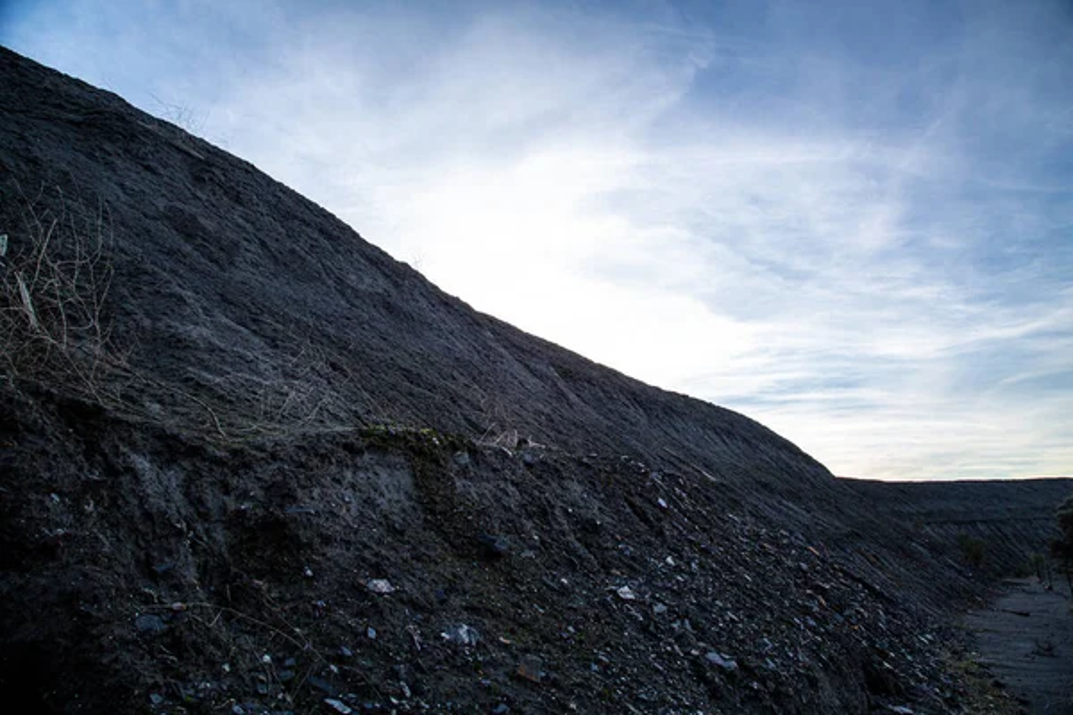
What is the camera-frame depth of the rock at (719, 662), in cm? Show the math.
Edge pixels: (705, 654), (737, 668)
Actual size across the line of sight: about 36.2 cm
Apparent size = sqrt((737 - 705)^2 + (668 - 654)^2) = 35 px
Focal length: about 590 px
Distance from the camera = focal length * actual size / apparent size = 590 * 36.2 / 35 = 610.2 cm
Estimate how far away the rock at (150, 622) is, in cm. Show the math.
Edge pixels: (135, 624), (166, 624)
Actual size across the line of sight: about 17.3 cm
Apparent size = 166 - 135 = 31 px
Distance from the camera = focal length * actual size / apparent size = 590 * 17.3 / 31 = 329.3 cm
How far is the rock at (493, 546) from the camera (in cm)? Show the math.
Edge pixels: (479, 544), (508, 544)
Actual size across the line of sight: about 28.7 cm
Apparent size = 508 - 479 = 29 px
Distance from the camera = focal length * actual size / apparent size = 590 * 28.7 / 29 = 583.9 cm
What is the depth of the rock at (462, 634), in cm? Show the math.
Edge pixels: (441, 632), (477, 642)
Actual size across the line of sight: about 27.9 cm
Apparent size = sqrt((477 - 441)^2 + (642 - 632)^2) = 37 px
Distance from the camera = focal length * actual size / apparent size = 590 * 27.9 / 37 = 444.9 cm
